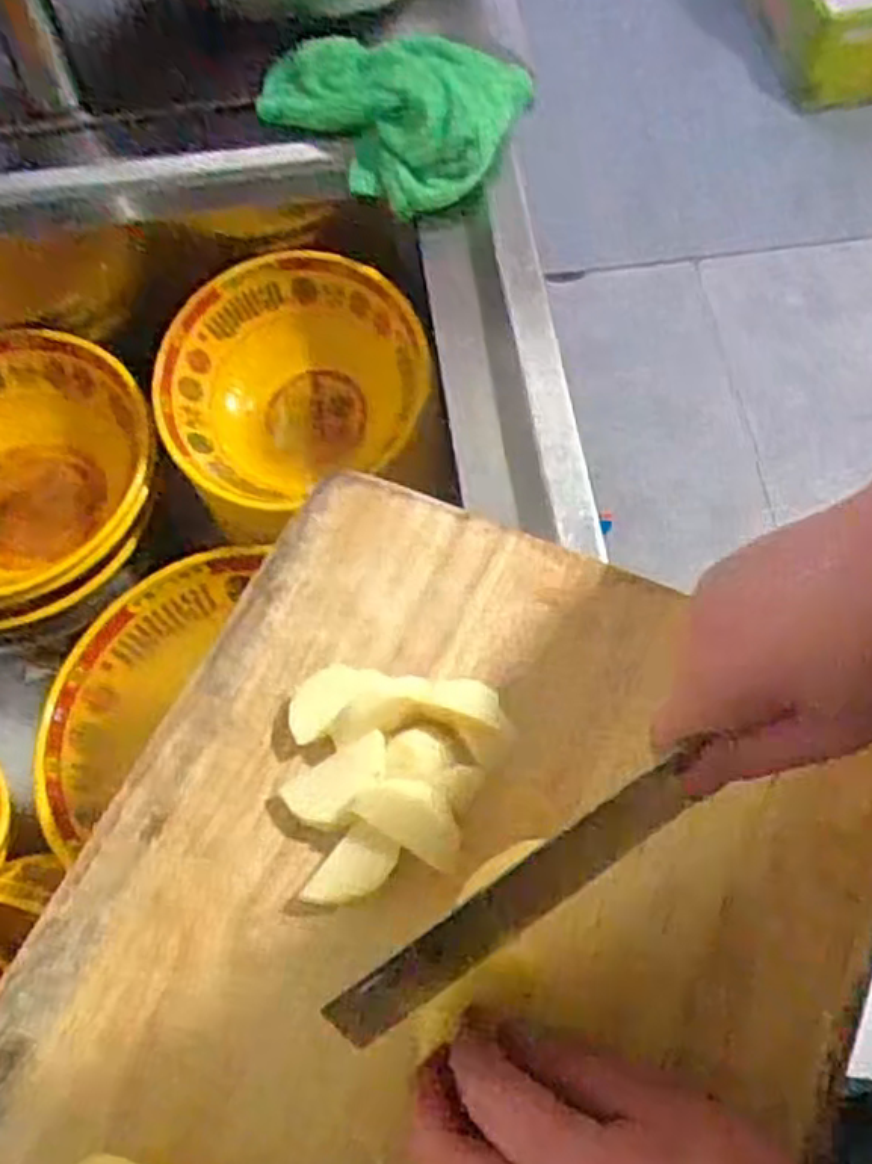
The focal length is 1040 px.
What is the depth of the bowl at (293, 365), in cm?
67.7
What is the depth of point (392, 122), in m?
0.625
